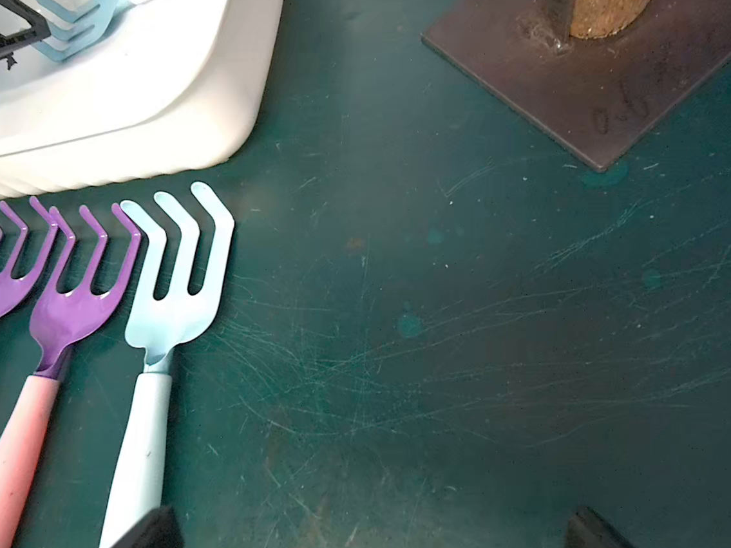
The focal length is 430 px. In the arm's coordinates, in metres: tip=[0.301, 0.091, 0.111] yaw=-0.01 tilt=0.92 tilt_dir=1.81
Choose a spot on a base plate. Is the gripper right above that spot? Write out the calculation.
Base plate: pixel (595, 94)
Going straight down, the gripper lands at: (438, 527)
Offset right in the picture ≈ 0.097 m
Offset up in the picture ≈ 0.194 m
Picture right, in the arm's axes = (cos(yaw), sin(yaw)) = (cos(-0.01), sin(-0.01)) = (1.000, -0.010)
Picture up, in the arm's axes = (-sin(yaw), cos(yaw)) = (0.010, 1.000)
Move = offset right × picture right + offset up × picture up = 0.097 × (1.000, -0.010) + 0.194 × (0.010, 1.000) = (0.099, 0.193) m
New position = tip + move = (0.301, 0.091) + (0.099, 0.193) = (0.400, 0.284) m
Length of the move = √(0.099² + 0.193²) = 0.217 m
Lined up (within 0.02 m)? 0.217 ≥ 0.02, so no
